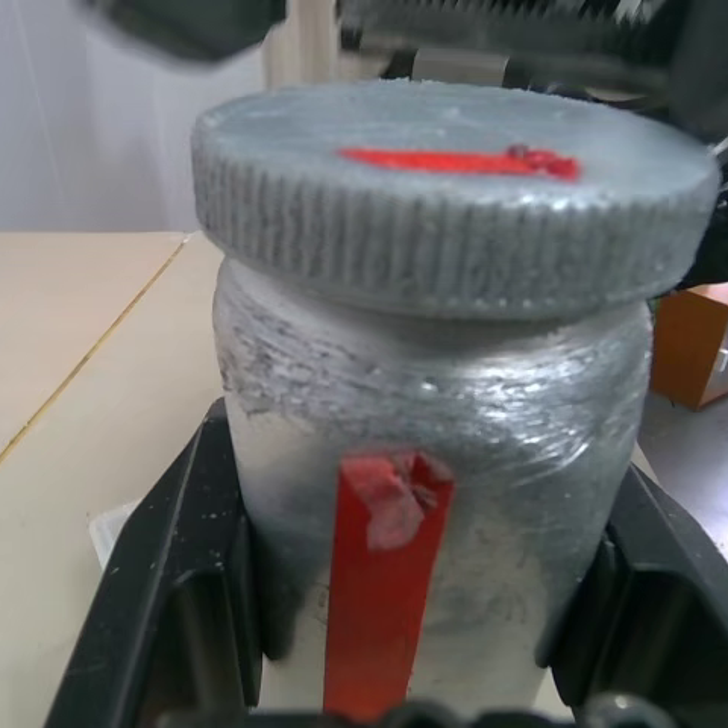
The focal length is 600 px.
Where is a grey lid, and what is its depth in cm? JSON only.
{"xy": [425, 243], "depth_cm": 4.9}
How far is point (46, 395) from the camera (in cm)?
41.1
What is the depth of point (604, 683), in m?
0.066
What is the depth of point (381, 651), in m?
0.062
